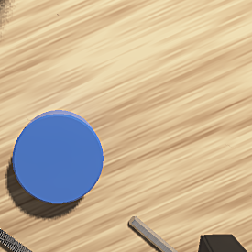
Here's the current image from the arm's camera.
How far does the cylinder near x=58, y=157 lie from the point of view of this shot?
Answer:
Estimated at 21.7cm.
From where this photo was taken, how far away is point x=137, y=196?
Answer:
Roughly 26.2cm.
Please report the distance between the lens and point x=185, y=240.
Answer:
The depth is 27.3cm.
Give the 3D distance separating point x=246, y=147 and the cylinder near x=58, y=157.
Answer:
Just about 14.2cm.
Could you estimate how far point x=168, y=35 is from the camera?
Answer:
About 24.9cm.
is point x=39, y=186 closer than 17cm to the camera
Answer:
no
